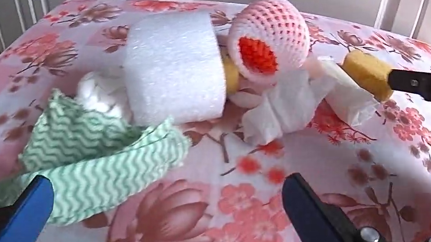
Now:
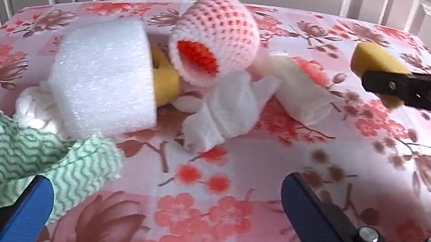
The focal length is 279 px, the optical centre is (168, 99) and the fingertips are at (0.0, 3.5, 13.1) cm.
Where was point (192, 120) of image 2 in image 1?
[252, 113]
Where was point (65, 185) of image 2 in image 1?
[134, 169]
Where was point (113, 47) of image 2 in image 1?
[187, 36]
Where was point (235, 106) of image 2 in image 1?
[295, 102]
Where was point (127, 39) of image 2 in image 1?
[202, 30]
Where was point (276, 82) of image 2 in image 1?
[332, 81]
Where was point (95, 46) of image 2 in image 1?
[168, 34]
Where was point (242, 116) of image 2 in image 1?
[301, 112]
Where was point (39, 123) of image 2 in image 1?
[104, 107]
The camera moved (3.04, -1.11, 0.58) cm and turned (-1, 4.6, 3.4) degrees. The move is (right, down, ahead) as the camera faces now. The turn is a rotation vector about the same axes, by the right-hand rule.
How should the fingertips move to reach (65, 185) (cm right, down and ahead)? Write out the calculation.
Match in image 1: (134, 169)
Lens distortion: too large to triangulate
Depth by eye ≈ 14.9 cm
Right of the camera ≈ -6.0 cm
Down from the camera ≈ 5.0 cm
From the fingertips = (right, down, depth) - fingertips = (-6.0, 5.0, 14.9) - (0.0, 3.5, 13.1) = (-6.0, 1.5, 1.8) cm
Would closing now pinch that exact spot? no
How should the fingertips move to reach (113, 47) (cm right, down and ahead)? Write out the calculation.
Match in image 1: (187, 36)
Lens distortion: small
Without the rotation = (187, 36) rotated by (1, -4.6, -3.4) degrees = (161, 31)
Parallax in x = 161 - 113 = 48 px
Pixels from centre = 161 - 168 = -7 px
Depth = (focal length * move right - pixels from centre * move ahead) / parallax = (279 * 3.04 - (-7) * 0.58) / 48 = (848.16 - (-4.06)) / 48 = 852.22 / 48 = 17.8 cm
Right of the camera ≈ -3.7 cm
Down from the camera ≈ -3.4 cm
From the fingertips = (right, down, depth) - fingertips = (-3.7, -3.4, 17.8) - (0.0, 3.5, 13.1) = (-3.7, -6.9, 4.7) cm
Would closing now pinch that exact spot? no
